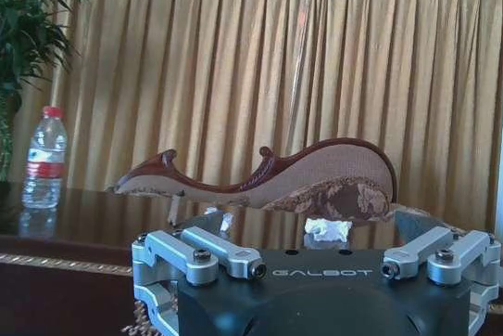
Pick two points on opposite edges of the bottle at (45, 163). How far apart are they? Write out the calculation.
Actual size ≈ 20.4 cm
Endpoints: (39, 207), (54, 106)
Apparent size = √((54 - 39)² + (207 - 106)²) = 102 px
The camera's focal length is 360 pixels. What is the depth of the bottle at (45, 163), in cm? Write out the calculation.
Depth = focal length · actual size / apparent size = 360 · 20.4 / 102 = 72.0 cm
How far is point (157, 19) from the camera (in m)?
2.686
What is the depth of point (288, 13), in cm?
271.9
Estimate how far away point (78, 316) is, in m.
0.548
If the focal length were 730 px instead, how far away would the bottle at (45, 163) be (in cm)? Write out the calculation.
Depth = focal length · actual size / apparent size = 730 · 20.4 / 102 = 146.0 cm
